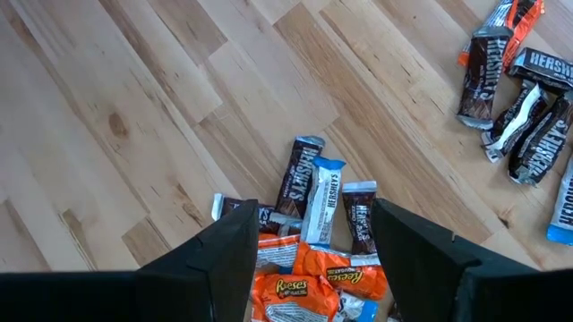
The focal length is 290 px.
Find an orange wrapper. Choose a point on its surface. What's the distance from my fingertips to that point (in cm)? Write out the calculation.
Where the fingertips would meet: at (320, 211), depth ≈ 10.9 cm
Orange wrapper: at (354, 275), depth ≈ 25.7 cm
Forward = object depth − fingertip depth = 25.7 − 10.9 = 14.8 cm
Right of the fingertips ≈ 4.5 cm
Down from the fingertips ≈ 8.2 cm
Straight-line distance = √(forward² + right² + down²) = √(14.8² + 4.5² + 8.2²) = 17.5 cm
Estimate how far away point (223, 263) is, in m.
0.066
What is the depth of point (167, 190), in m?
0.305
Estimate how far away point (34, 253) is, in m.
0.322
